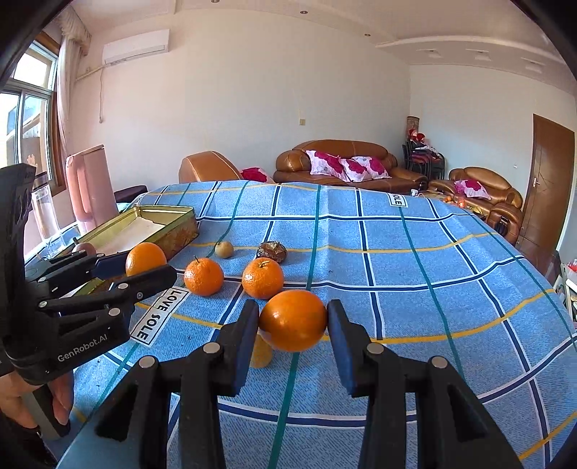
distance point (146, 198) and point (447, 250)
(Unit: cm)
65.4 centimeters
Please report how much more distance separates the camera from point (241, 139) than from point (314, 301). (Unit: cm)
226.8 centimeters
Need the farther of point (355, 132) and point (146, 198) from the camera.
point (355, 132)
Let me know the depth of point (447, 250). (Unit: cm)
27.5 centimeters
